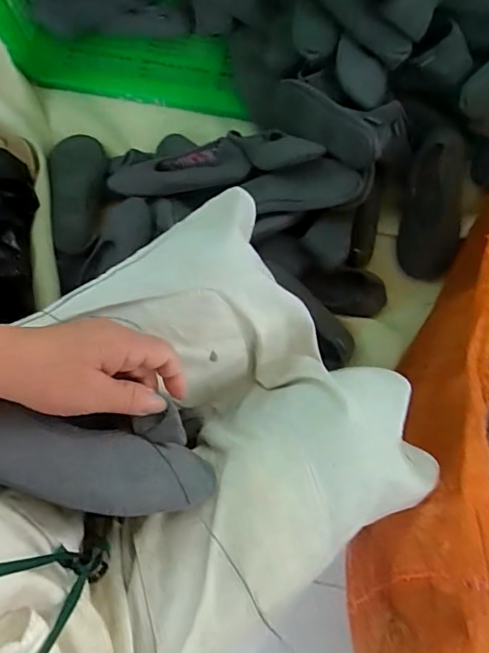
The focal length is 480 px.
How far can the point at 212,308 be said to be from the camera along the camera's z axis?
408 millimetres

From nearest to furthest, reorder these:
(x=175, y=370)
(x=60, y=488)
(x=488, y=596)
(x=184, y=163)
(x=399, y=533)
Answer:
(x=60, y=488)
(x=175, y=370)
(x=488, y=596)
(x=399, y=533)
(x=184, y=163)

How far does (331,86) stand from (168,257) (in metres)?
0.52

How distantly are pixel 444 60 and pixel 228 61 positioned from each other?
15.92 inches

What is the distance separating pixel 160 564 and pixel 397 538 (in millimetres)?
298

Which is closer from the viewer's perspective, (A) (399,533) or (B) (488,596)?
(B) (488,596)

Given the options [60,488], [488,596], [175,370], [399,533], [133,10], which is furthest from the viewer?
[133,10]

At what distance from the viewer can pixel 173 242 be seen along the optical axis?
0.45m

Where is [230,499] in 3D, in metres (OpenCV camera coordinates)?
(-0.010, 0.127, 0.355)

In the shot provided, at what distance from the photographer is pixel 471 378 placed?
505 millimetres

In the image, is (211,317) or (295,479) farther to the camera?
(211,317)

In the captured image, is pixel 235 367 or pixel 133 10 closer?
pixel 235 367

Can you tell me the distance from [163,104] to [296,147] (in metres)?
0.36

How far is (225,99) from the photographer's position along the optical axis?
93.3cm

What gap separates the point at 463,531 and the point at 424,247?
0.53m

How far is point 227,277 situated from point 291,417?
0.422ft

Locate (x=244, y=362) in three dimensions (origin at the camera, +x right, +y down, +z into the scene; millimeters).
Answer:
(0, 34, 454)

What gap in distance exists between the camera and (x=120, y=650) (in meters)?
0.33

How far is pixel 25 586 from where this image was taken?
0.26 metres

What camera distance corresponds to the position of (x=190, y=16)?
3.141 ft

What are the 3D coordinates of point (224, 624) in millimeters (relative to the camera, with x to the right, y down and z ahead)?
(-15, 215, 349)

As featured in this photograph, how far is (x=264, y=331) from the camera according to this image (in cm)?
45.3

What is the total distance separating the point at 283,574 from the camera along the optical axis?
352 millimetres
